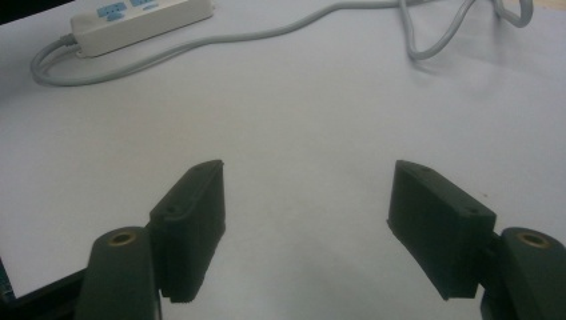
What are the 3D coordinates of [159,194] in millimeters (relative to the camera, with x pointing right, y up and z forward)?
(-85, -24, 201)

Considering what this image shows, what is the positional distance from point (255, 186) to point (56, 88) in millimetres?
252

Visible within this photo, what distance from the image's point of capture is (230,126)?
0.779ft

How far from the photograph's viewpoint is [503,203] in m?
0.173

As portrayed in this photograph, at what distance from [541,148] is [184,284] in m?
0.238

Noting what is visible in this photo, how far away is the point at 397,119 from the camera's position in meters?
0.224

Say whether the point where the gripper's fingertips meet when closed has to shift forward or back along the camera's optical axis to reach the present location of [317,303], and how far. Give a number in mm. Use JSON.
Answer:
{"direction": "forward", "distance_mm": 36}

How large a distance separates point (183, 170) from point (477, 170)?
0.660ft

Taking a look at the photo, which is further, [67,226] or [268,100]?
[268,100]

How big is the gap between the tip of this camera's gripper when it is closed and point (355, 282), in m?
0.077

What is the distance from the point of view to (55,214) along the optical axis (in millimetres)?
198

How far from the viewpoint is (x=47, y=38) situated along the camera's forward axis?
371mm

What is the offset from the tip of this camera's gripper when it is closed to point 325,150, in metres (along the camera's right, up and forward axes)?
(0.022, 0.014, 0.100)

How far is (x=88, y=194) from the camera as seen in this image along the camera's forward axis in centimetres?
20.6

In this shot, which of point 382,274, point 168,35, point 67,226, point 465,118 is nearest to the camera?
point 382,274

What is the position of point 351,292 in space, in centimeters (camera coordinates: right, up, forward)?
(3.6, -6.9, 15.0)

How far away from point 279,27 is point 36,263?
29.9 centimetres

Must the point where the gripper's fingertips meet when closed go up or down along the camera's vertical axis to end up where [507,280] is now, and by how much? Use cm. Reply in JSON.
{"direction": "down", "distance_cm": 1.9}

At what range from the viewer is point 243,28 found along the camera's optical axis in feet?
1.110

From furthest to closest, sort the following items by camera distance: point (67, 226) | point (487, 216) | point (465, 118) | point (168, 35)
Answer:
point (168, 35)
point (465, 118)
point (67, 226)
point (487, 216)

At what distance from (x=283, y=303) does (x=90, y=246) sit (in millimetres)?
126

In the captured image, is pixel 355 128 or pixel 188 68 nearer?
pixel 355 128

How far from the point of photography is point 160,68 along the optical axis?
30.2 centimetres

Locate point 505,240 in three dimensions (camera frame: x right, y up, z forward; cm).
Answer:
(5.1, -1.9, 6.6)

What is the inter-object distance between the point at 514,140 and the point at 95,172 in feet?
1.002

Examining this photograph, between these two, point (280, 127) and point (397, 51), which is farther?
point (397, 51)

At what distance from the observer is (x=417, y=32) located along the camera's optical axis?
301mm
